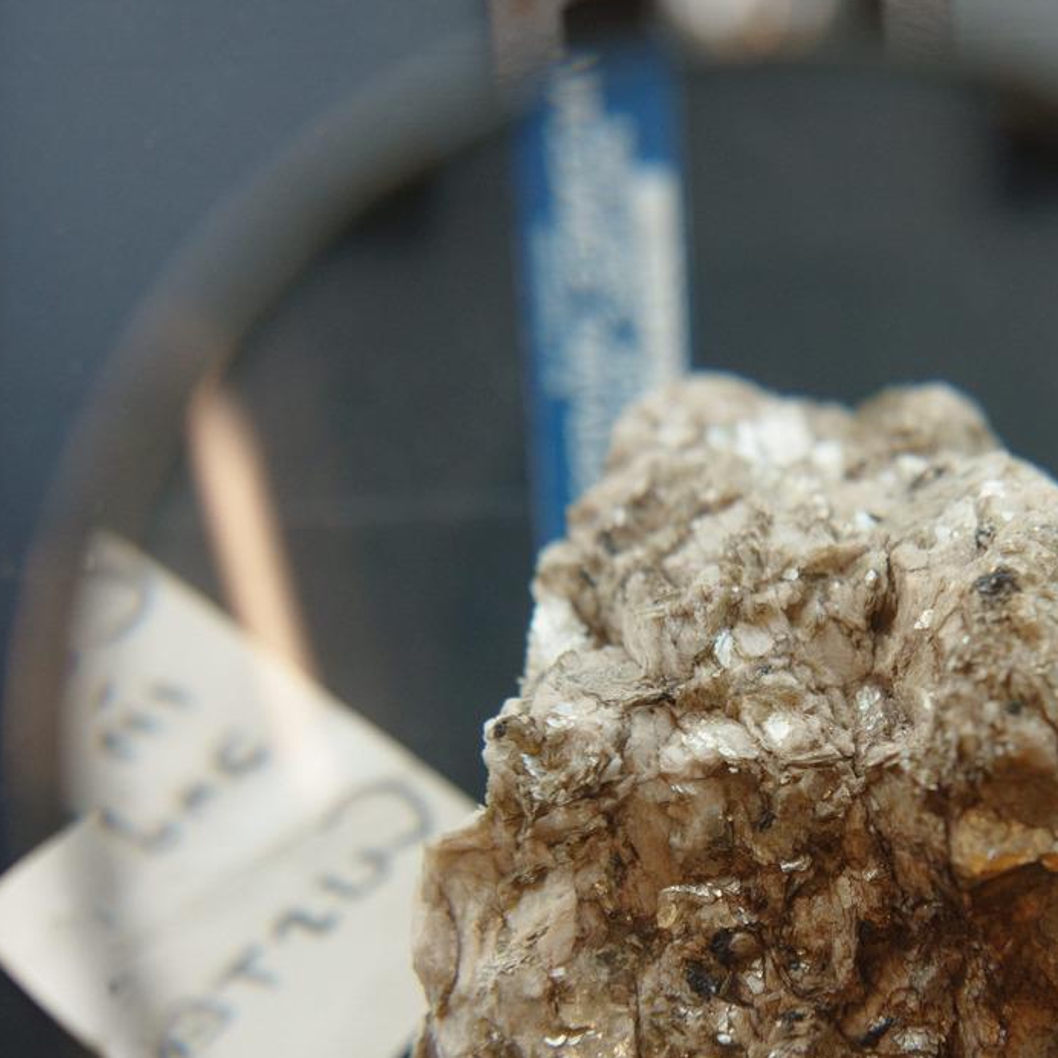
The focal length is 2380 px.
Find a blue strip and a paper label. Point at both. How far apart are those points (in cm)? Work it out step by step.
Blue strip: pixel (598, 257), depth ≈ 18.0 cm
Paper label: pixel (219, 879), depth ≈ 17.2 cm
Offset in the image plane ≈ 5.4 cm
Depth offset = 18.0 - 17.2 = 0.8 cm
Total distance = √(offset in the image plane² + depth offset²) = √(5.4² + 0.8²) = 5.5 cm
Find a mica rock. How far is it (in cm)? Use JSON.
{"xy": [824, 870], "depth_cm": 13.8}
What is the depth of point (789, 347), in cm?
17.9
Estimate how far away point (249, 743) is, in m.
0.17
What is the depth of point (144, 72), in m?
0.18
